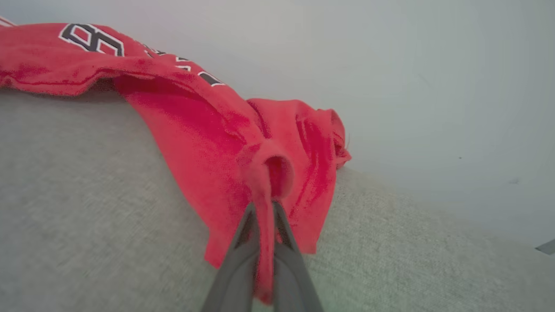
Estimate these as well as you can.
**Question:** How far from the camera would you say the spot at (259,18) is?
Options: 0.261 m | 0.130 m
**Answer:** 0.261 m

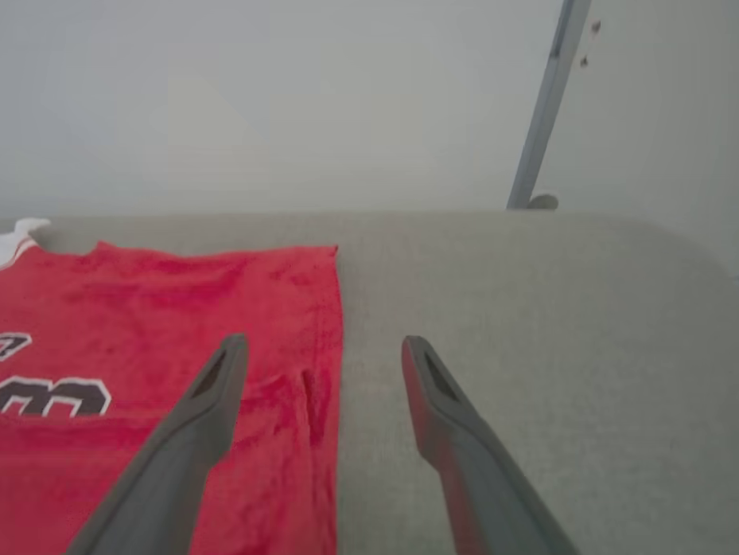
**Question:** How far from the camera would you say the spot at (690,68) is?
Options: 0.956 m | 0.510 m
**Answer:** 0.510 m

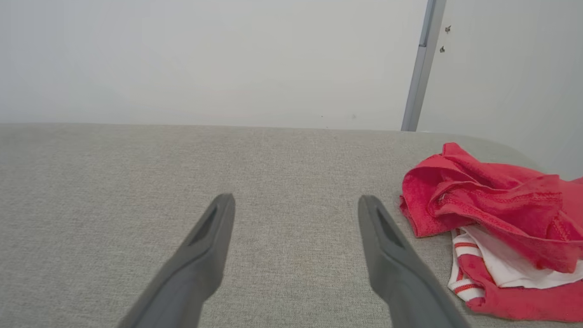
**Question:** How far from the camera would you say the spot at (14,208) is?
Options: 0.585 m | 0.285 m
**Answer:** 0.285 m

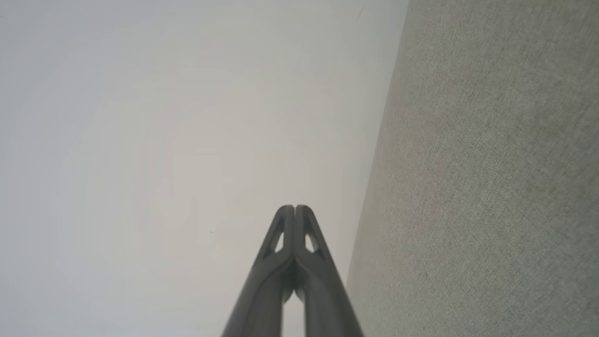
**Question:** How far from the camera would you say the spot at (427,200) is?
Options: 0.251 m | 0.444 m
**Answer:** 0.251 m

